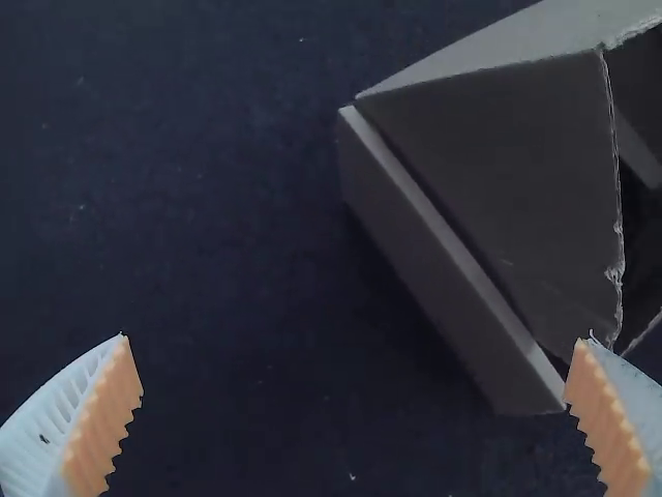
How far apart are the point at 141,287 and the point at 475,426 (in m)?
0.173

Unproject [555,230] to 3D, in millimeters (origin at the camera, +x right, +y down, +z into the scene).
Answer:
(48, -7, 132)

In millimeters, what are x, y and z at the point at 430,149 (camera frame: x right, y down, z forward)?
(21, -32, 162)

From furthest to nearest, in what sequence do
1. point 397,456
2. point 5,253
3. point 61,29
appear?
point 61,29 > point 5,253 > point 397,456

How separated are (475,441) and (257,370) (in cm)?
10.5

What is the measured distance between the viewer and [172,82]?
29.4 centimetres

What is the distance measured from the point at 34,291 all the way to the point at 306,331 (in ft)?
0.498

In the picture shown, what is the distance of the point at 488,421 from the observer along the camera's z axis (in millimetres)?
248

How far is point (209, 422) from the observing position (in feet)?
0.810

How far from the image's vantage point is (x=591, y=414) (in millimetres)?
111

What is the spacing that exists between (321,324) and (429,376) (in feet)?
0.180

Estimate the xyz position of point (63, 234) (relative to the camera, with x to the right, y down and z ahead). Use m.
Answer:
(-0.158, -0.013, 0.270)

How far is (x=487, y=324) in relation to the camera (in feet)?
0.611

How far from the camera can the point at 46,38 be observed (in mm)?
307

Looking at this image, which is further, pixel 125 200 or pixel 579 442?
pixel 125 200

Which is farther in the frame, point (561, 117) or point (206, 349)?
point (206, 349)

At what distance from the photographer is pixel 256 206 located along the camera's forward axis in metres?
0.274

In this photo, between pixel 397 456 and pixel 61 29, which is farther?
pixel 61 29

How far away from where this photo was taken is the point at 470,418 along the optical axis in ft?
0.815

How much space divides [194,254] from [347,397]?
99 mm

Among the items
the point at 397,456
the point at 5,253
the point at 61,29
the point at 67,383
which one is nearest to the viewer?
the point at 67,383

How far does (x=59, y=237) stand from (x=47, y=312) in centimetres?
4.1

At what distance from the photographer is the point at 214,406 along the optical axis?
249 millimetres
